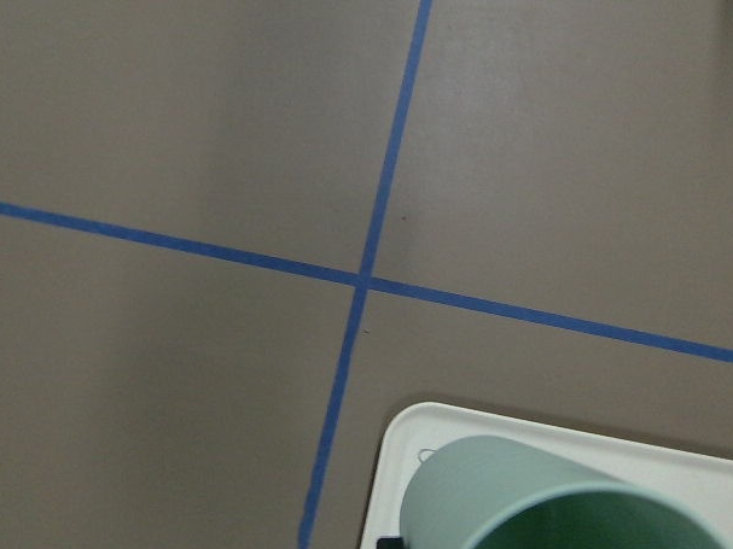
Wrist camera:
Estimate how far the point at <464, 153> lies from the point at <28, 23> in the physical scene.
Looks like 37.6 centimeters.
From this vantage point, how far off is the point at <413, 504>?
The point at <413, 504> sits about 21.4 centimeters away.
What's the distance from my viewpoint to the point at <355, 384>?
About 43.1 centimeters from the camera.
